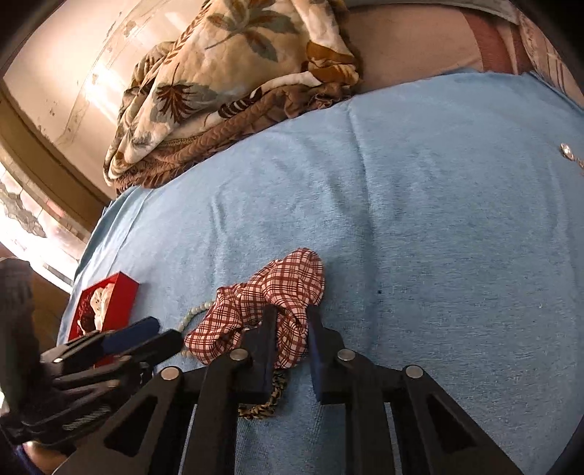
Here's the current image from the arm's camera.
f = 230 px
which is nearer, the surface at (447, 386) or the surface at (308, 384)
The surface at (447, 386)
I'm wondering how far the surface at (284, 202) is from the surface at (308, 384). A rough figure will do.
~6 in
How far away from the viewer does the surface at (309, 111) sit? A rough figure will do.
~12 in
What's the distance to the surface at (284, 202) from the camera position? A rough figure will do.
~8 in
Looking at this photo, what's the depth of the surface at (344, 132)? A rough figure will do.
~9 in
